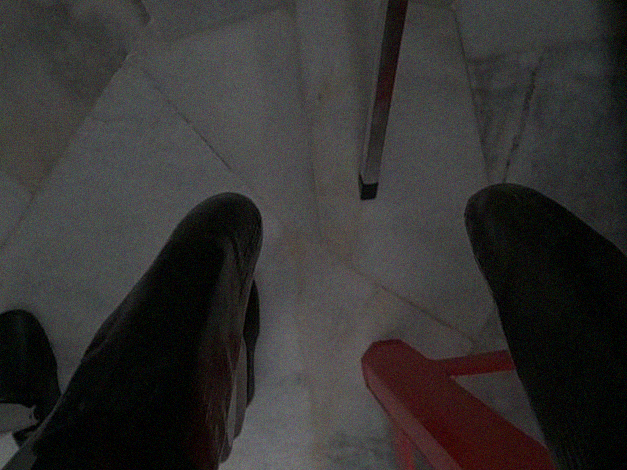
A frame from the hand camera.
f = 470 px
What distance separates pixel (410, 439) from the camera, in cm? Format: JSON {"answer_cm": 49.5}
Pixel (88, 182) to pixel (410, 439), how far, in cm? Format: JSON {"answer_cm": 51.7}
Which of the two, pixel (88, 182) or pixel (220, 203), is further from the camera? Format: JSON {"answer": "pixel (88, 182)"}
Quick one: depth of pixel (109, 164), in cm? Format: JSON {"answer_cm": 63.0}
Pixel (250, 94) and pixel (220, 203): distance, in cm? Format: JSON {"answer_cm": 58.5}
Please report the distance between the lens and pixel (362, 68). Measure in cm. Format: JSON {"answer_cm": 65.3}
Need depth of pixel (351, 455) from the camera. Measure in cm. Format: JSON {"answer_cm": 65.8}
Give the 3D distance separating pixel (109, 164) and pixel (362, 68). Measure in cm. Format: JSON {"answer_cm": 37.4}
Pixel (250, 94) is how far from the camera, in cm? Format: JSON {"answer_cm": 64.3}
